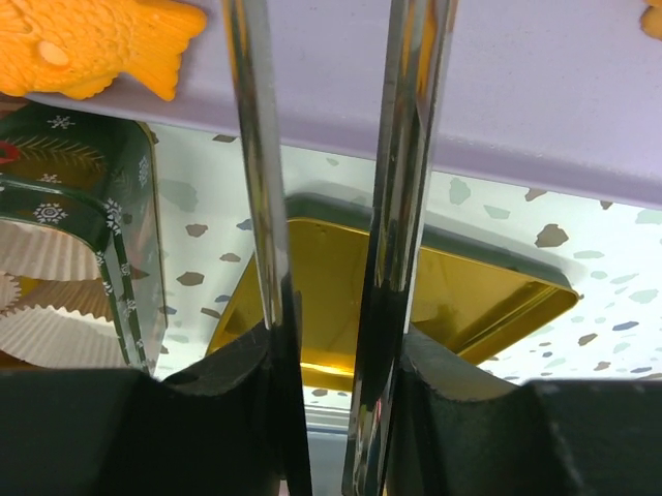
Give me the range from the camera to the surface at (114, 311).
14.0 centimetres.
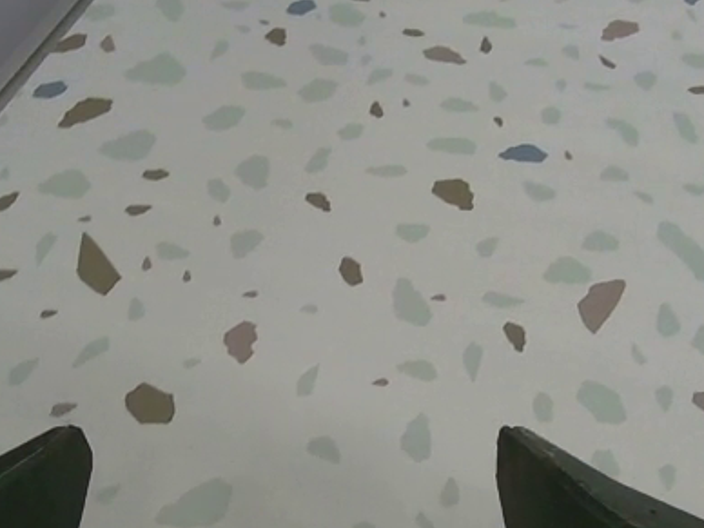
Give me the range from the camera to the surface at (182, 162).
30.8 centimetres.
